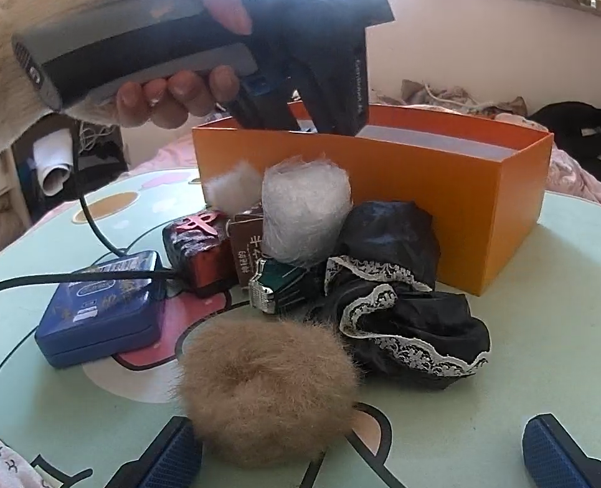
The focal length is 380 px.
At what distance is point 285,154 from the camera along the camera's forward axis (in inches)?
8.29

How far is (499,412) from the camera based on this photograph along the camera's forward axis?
0.388ft

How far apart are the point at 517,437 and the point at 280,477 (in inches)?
3.34

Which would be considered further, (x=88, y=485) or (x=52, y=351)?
(x=52, y=351)

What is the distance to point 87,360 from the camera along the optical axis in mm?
158

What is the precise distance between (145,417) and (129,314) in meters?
0.046

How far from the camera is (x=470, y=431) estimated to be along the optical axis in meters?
0.113

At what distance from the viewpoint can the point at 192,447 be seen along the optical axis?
10.5 centimetres

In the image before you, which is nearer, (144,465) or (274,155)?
(144,465)

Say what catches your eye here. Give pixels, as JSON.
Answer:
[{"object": "orange box", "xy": [425, 180]}, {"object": "red block", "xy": [197, 249]}, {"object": "mint-green table", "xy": [518, 386]}, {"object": "blue tin", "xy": [104, 311]}, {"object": "tan furry scrunchie", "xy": [269, 386]}, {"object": "white mesh ball", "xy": [306, 211]}]

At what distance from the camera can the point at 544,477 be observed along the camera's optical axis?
8.2 cm

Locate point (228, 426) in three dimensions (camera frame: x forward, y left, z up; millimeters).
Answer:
(101, 22, -51)

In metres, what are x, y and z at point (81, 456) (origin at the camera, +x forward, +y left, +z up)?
(0.120, 0.094, -0.079)

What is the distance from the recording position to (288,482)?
105 millimetres

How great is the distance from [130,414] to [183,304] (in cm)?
6.7

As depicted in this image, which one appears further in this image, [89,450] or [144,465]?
[89,450]

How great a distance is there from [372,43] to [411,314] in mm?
1205

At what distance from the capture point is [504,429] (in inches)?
4.37
